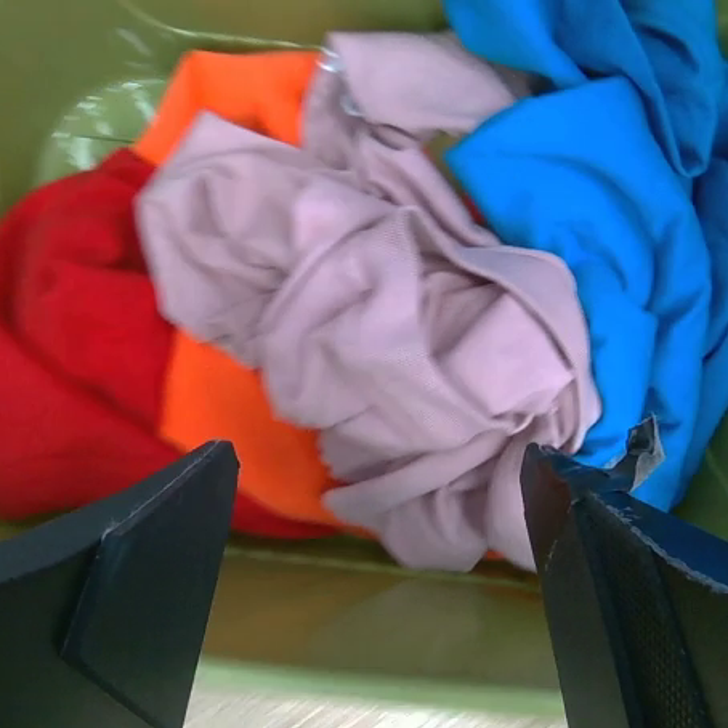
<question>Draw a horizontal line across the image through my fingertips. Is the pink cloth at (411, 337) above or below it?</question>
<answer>above</answer>
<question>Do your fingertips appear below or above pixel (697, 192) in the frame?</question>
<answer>below</answer>
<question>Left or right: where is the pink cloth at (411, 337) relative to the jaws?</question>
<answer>right</answer>
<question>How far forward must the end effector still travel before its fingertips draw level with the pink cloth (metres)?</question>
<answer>about 0.070 m</answer>
